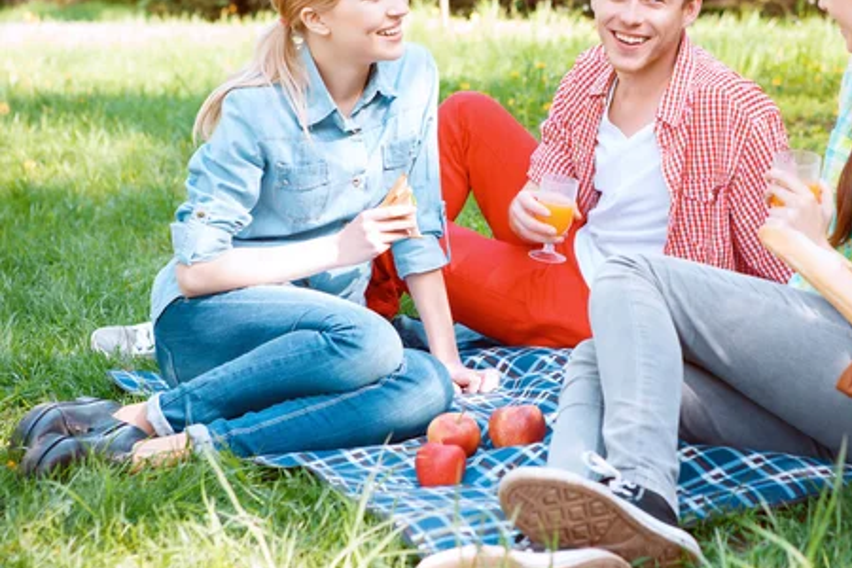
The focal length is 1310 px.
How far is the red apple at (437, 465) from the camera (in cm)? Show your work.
Edge pixels: (414, 464), (466, 464)
True span: about 10.0 cm
Span in pixels = 466 - 414 = 52 px
Depth = focal length * true span / span in pixels = 1310 * 10.0 / 52 = 251.9 cm
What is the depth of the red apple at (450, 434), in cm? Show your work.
Edge pixels: (426, 434), (481, 434)
True span: about 11.2 cm
Span in pixels = 481 - 426 = 55 px
Depth = focal length * true span / span in pixels = 1310 * 11.2 / 55 = 266.8 cm
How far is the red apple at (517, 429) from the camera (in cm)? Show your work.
Edge pixels: (488, 426), (546, 427)
True span: about 12.2 cm
Span in pixels = sqrt((546 - 488)^2 + (427 - 426)^2) = 58 px
Depth = focal length * true span / span in pixels = 1310 * 12.2 / 58 = 275.6 cm
